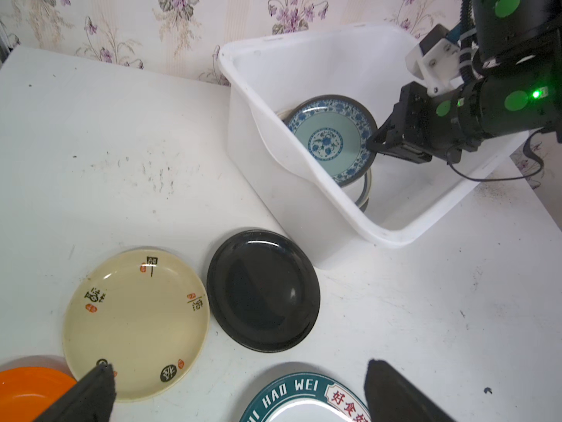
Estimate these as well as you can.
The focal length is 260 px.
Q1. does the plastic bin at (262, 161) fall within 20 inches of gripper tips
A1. yep

